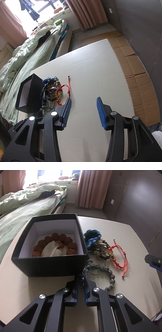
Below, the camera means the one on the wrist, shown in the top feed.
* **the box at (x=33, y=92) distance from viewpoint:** 192 millimeters
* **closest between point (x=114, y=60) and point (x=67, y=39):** Point (x=114, y=60)
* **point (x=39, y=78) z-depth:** 228 millimeters
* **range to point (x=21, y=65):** 627 millimeters
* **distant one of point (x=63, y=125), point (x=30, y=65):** Point (x=30, y=65)
